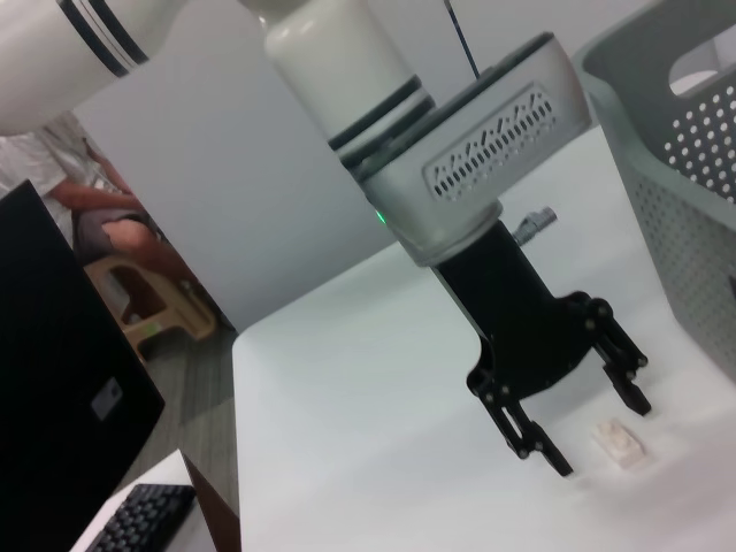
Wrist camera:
Question: What depth does the camera see the spot at pixel (259, 262) at? (Unit: centimetres)
Answer: 81.6 centimeters

Question: Work out how far the white block at (618, 442) is from the spot at pixel (598, 435). (Unit: centimetres)
Answer: 1.5 centimeters

Question: From the camera, how far is the white block at (618, 442)? (Unit: centimetres)
Answer: 41.5 centimeters

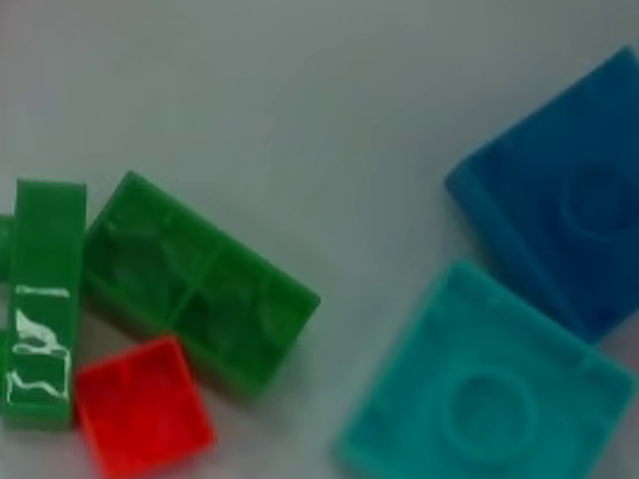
Question: What depth does the camera see the teal square block at (487, 413) at? (Unit: centimetres)
Answer: 20.1 centimeters

Question: Work out how far the teal square block at (487, 413) is from the spot at pixel (278, 53). (Unit: centimetres)
Answer: 6.2 centimeters

Question: From the camera, how far is the spot at pixel (195, 37)? (Unit: centimetres)
Answer: 21.7 centimeters

